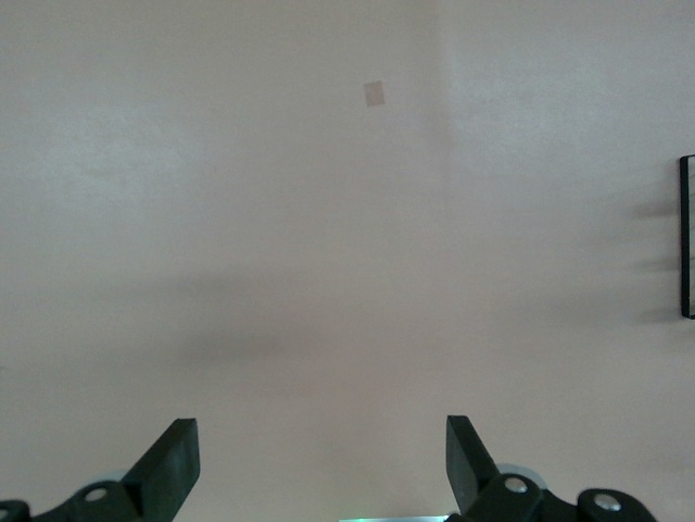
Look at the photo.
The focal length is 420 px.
The distance between the lens and point [643, 457] is 643 millimetres.
In this image, the depth of point [289, 104] is roughly 553 millimetres.
Taking depth into account, point [300, 123] and point [14, 177] are 405 millimetres apart.
